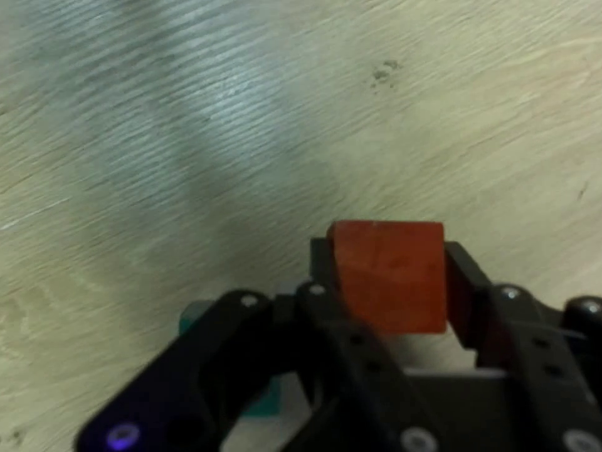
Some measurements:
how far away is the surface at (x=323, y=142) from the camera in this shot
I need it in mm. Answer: Looks like 287 millimeters.
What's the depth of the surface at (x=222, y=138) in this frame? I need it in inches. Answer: I'd estimate 11.0 inches.
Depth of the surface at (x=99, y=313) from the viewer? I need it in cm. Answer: It's roughly 27.3 centimeters from the lens.
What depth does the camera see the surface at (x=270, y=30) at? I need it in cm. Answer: It's about 28.4 centimeters away.
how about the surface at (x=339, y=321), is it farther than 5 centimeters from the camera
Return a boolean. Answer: True
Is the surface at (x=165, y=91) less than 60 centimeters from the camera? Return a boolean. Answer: True
